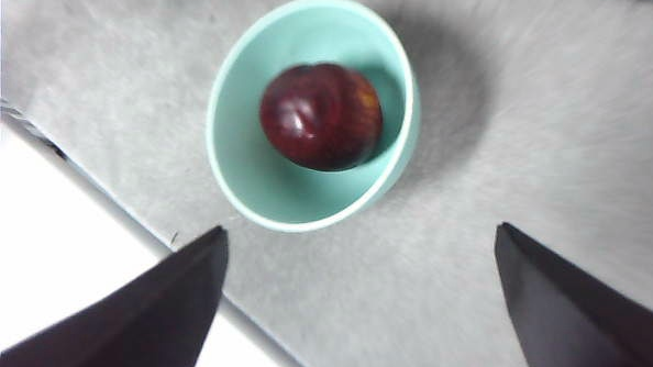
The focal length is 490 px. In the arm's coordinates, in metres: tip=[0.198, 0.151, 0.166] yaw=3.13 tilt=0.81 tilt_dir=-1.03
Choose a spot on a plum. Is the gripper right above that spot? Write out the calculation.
Plum: at (320, 115)
Where the gripper would land: (501, 258)
Error right in the image ~ -0.068 m
Error up in the image ~ 0.065 m
Image right, in the arm's axes = (cos(yaw), sin(yaw)) = (cos(3.13), sin(3.13)) = (-1.000, 0.012)
Image up, in the arm's axes = (-sin(yaw), cos(yaw)) = (-0.012, -1.000)
Move = error right * image right + error up * image up = -0.068 * (-1.000, 0.012) + 0.065 * (-0.012, -1.000) = (0.067, -0.066) m
Target = tip + move = (0.198, 0.151) + (0.067, -0.066) = (0.265, 0.085) m
Length of the move = sqrt(0.067**2 + (-0.066)**2) = 0.094 m
Lined up (within 0.02 m)? 0.094 >= 0.02, so no
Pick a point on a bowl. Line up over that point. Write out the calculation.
Bowl: at (247, 167)
Where the gripper would land: (501, 258)
Error right in the image ~ -0.126 m
Error up in the image ~ 0.047 m
Image right, in the arm's axes = (cos(yaw), sin(yaw)) = (cos(3.13), sin(3.13)) = (-1.000, 0.012)
Image up, in the arm's axes = (-sin(yaw), cos(yaw)) = (-0.012, -1.000)
Move = error right * image right + error up * image up = -0.126 * (-1.000, 0.012) + 0.047 * (-0.012, -1.000) = (0.125, -0.049) m
Target = tip + move = (0.198, 0.151) + (0.125, -0.049) = (0.323, 0.102) m
Length of the move = sqrt(0.125**2 + (-0.049)**2) = 0.134 m
Lined up already (within 0.02 m)? 0.134 >= 0.02, so no
